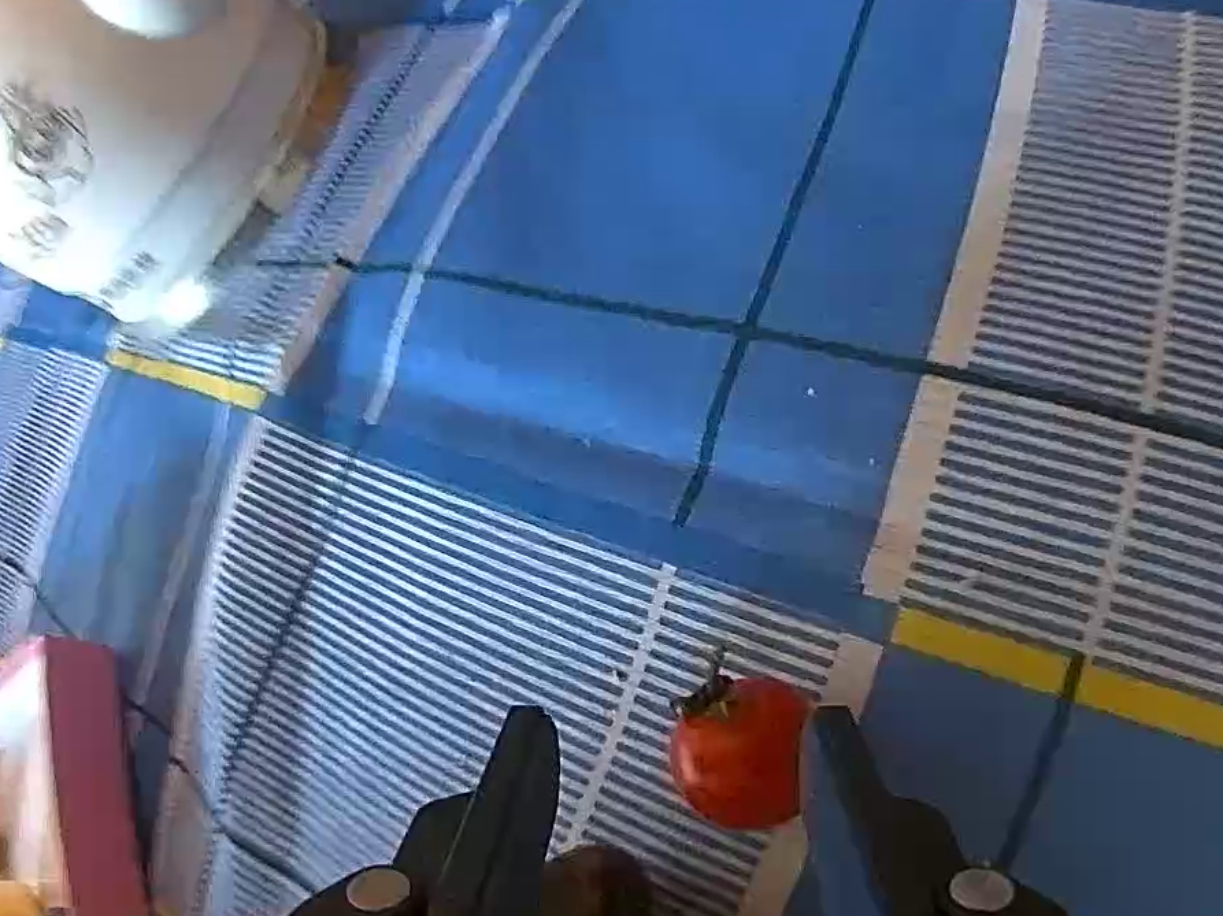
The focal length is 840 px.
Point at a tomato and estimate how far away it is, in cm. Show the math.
Location: (736, 737)
Edges: (729, 827), (745, 677)
Size in the image = sqrt((745 - 729)^2 + (827 - 677)^2) = 151 px
Real size ≈ 2.5 cm
Distance = focal length * real size / size in the image = 840 * 2.5 / 151 = 13.9 cm
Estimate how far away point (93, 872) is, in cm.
18.9
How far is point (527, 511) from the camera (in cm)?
17.8
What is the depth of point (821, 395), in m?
0.159
